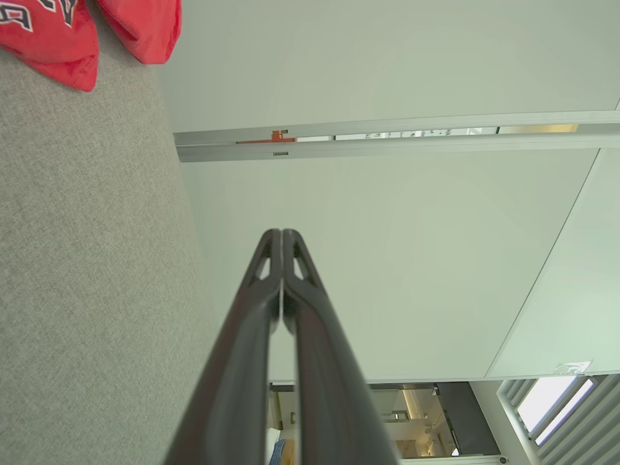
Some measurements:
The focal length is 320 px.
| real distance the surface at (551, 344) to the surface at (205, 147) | 50 in |
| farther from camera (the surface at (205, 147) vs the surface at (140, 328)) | the surface at (205, 147) |
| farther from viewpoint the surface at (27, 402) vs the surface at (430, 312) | the surface at (430, 312) |
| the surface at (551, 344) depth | 45 in |
